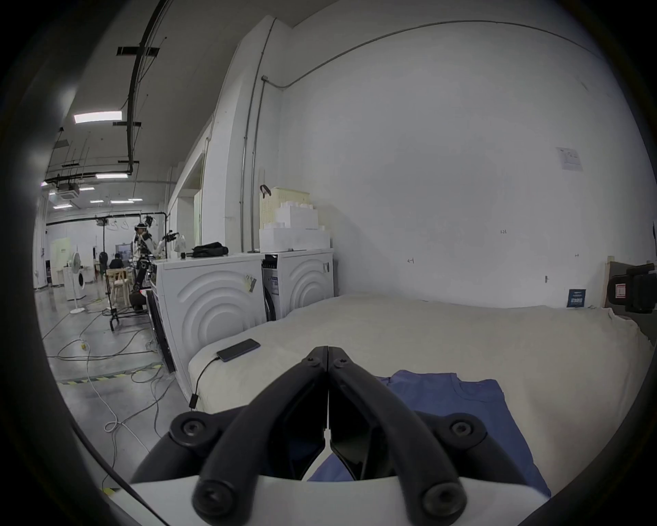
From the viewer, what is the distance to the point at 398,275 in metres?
1.344

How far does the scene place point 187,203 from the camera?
11.557ft

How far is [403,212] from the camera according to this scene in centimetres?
128.3

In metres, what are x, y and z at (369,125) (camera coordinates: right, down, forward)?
(0.341, -1.155, 1.340)

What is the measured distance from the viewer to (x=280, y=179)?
207.6 cm

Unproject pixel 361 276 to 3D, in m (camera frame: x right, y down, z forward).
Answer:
(0.264, 0.107, 1.539)

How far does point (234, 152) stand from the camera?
1635 millimetres

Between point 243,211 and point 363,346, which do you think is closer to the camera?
point 363,346

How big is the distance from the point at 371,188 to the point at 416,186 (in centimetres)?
35.6

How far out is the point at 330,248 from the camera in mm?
1535

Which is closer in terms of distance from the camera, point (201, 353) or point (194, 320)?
point (201, 353)

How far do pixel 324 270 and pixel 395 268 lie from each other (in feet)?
1.730

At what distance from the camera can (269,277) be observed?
1.135m

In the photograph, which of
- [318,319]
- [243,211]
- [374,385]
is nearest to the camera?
[374,385]

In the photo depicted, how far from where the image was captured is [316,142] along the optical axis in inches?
67.08

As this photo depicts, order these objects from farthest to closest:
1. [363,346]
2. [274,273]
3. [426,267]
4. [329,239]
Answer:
[329,239], [426,267], [274,273], [363,346]

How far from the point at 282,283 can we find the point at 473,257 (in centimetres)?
120.1

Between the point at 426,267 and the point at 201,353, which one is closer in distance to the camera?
the point at 201,353

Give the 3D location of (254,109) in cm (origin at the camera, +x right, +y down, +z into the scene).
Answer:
(-88.6, -182.5, 170.7)

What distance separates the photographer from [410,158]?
3.904ft

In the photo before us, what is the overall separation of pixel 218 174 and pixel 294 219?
1274 millimetres

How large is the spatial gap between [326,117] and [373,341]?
6.516ft

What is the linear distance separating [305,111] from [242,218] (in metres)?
1.412
